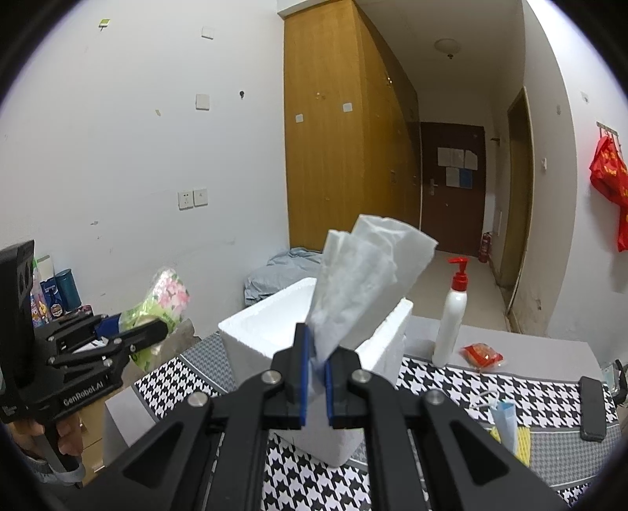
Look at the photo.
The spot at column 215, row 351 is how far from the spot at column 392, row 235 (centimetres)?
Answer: 46.1 centimetres
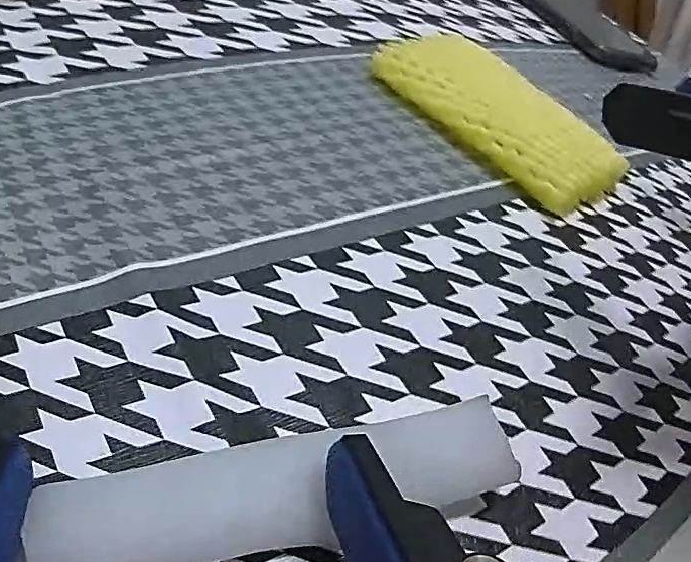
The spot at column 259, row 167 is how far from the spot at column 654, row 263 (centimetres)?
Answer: 16.1 centimetres
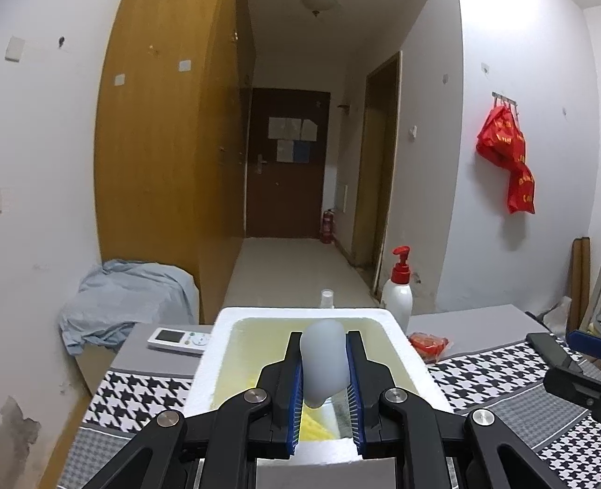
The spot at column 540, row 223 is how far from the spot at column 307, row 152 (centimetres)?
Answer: 295.4 centimetres
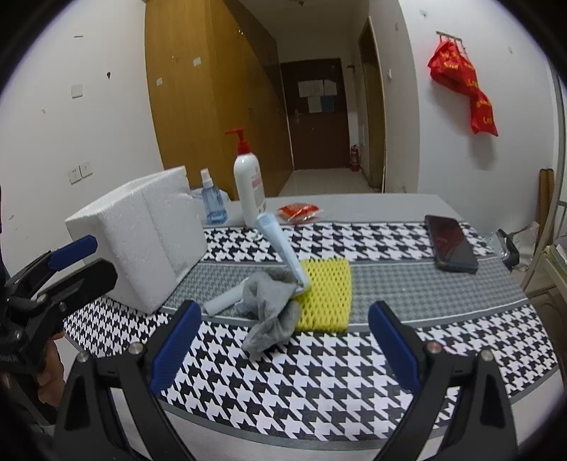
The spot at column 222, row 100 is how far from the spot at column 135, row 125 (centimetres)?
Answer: 67.5 centimetres
